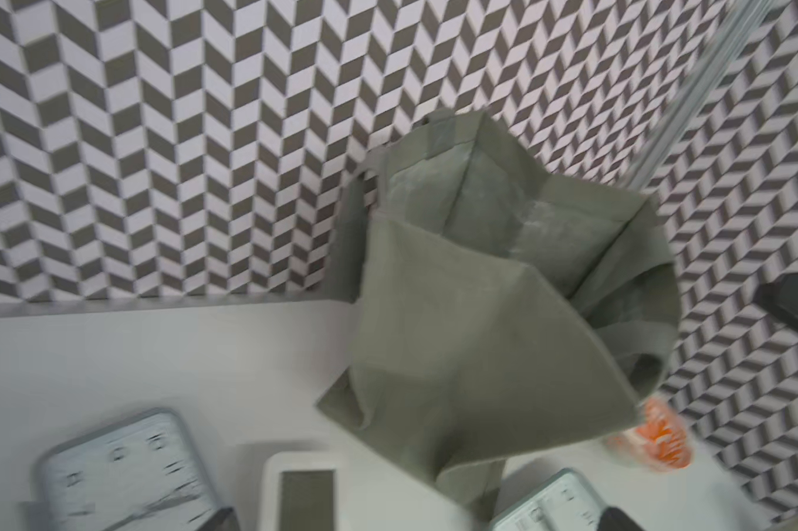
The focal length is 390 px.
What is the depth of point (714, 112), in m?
0.61
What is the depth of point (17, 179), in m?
0.38
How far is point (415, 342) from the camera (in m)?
0.32
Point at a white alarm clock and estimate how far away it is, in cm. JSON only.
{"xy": [130, 497], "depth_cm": 30.3}
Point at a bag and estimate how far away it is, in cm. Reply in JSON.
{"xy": [506, 267], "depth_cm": 26.1}
